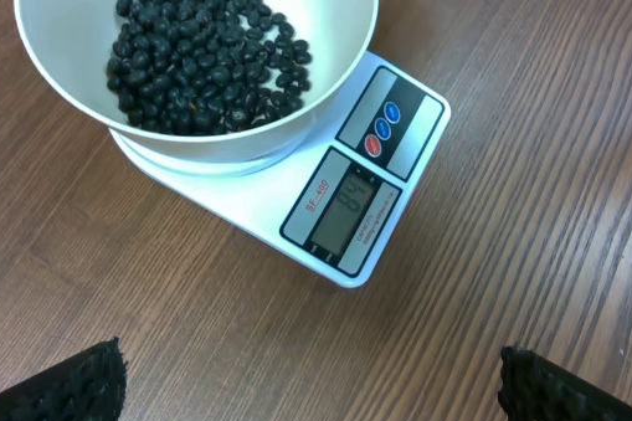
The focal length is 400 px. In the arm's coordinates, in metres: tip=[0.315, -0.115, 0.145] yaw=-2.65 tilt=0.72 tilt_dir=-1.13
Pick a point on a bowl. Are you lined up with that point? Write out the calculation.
Bowl: at (70, 29)
Spot straight below the gripper: (307, 345)
Error right in the image: about -0.127 m
Error up in the image: about 0.157 m
Image right, in the arm's axes = (cos(yaw), sin(yaw)) = (cos(-2.65), sin(-2.65)) = (-0.882, -0.472)
Image up, in the arm's axes = (-sin(yaw), cos(yaw)) = (0.472, -0.882)
Move = error right * image right + error up * image up = -0.127 * (-0.882, -0.472) + 0.157 * (0.472, -0.882) = (0.186, -0.079) m
Target = tip + move = (0.315, -0.115) + (0.186, -0.079) = (0.501, -0.194) m
Distance to move = sqrt(0.186^2 + (-0.079)^2) = 0.202 m
Lined up (within 0.02 m)? 0.202 >= 0.02, so no
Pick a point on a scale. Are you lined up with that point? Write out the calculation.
Scale: at (316, 198)
Spot straight below the gripper: (307, 345)
Error right in the image: about 0.003 m
Error up in the image: about 0.090 m
Image right, in the arm's axes = (cos(yaw), sin(yaw)) = (cos(-2.65), sin(-2.65)) = (-0.882, -0.472)
Image up, in the arm's axes = (-sin(yaw), cos(yaw)) = (0.472, -0.882)
Move = error right * image right + error up * image up = 0.003 * (-0.882, -0.472) + 0.090 * (0.472, -0.882) = (0.040, -0.081) m
Target = tip + move = (0.315, -0.115) + (0.040, -0.081) = (0.355, -0.196) m
Distance to move = sqrt(0.040^2 + (-0.081)^2) = 0.090 m
Lined up (within 0.02 m)? 0.090 >= 0.02, so no
